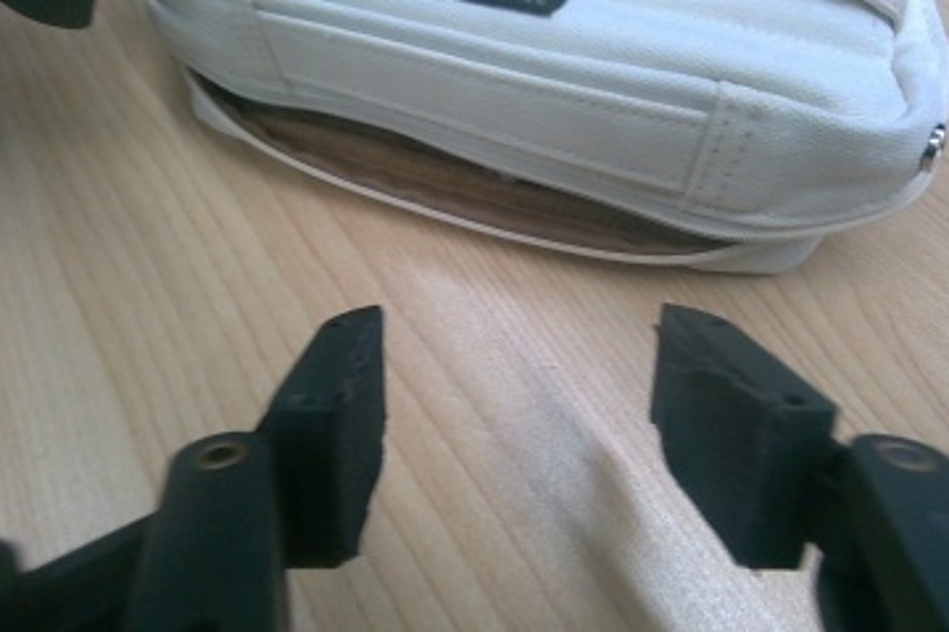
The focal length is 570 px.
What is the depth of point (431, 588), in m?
0.12
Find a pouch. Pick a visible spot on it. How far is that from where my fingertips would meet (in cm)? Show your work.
Where the fingertips would meet: at (515, 359), depth ~ 11.2 cm
Pouch: at (597, 80), depth ~ 12.3 cm
Ahead = object depth - fingertip depth = 12.3 - 11.2 = 1.1 cm
Right of the fingertips ~ 1.8 cm
Down from the fingertips ~ -5.9 cm
Distance = sqrt(ahead**2 + right**2 + down**2) = sqrt(1.1**2 + 1.8**2 + (-5.9)**2) = 6.3 cm
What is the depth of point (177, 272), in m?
0.17
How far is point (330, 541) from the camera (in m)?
0.07
